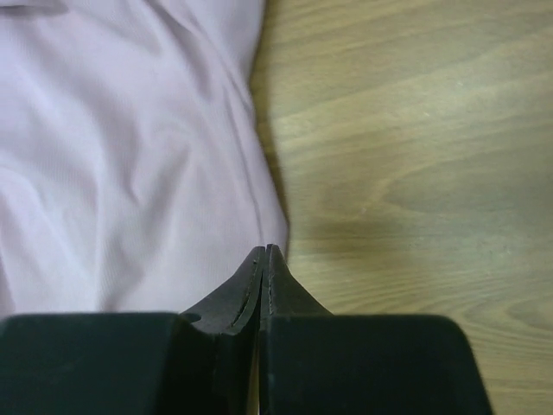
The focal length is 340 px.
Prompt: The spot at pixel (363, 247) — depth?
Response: 18.6 cm.

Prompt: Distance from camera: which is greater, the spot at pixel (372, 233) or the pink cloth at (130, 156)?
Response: The pink cloth at (130, 156) is deeper.

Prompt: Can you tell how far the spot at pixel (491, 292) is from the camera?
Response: Depth: 17.3 cm.

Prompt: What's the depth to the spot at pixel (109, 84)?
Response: Maybe 20.5 cm.

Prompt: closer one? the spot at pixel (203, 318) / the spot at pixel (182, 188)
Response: The spot at pixel (203, 318) is in front.

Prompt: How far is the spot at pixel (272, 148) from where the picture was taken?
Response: That's 18.8 cm.

